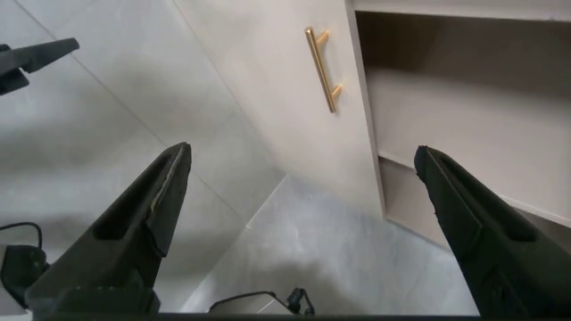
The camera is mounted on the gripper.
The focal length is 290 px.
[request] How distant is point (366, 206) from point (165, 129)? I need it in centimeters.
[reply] Looks like 55.2 centimeters.
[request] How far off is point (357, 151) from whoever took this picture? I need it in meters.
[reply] Roughly 0.580 meters.
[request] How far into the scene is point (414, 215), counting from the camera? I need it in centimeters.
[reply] The depth is 74.9 centimeters.
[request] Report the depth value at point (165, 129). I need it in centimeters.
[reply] Estimated at 70.1 centimeters.
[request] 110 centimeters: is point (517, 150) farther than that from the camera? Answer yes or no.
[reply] No.
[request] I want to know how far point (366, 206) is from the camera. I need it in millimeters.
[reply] Estimated at 795 millimeters.
